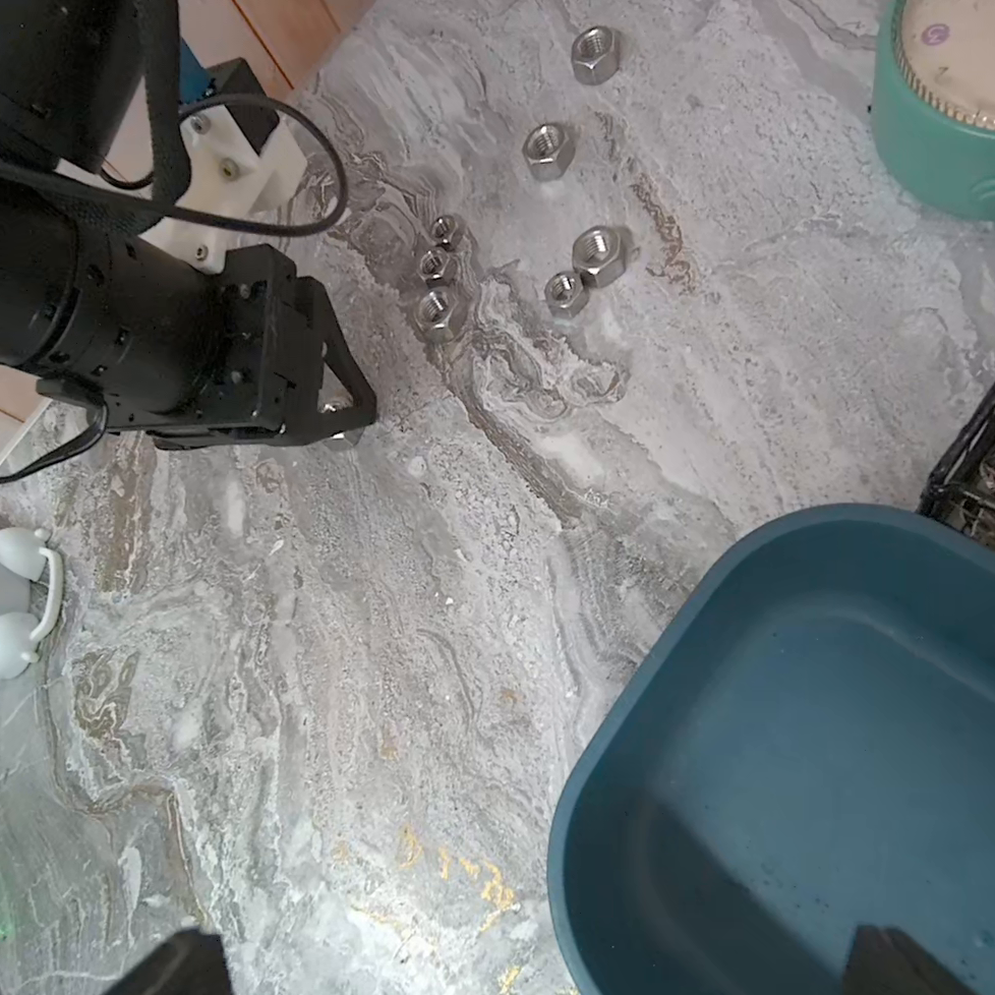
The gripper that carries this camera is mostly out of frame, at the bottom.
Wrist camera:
side offset from the gripper to the shiny nut at (564,289) (centimetres; count left as positive): -0.7
the shiny nut at (564,289) up/down offset (gripper frame) (centimetres; positive means up): +5.5
the shiny nut at (564,289) z-depth (centimetres): 34.2
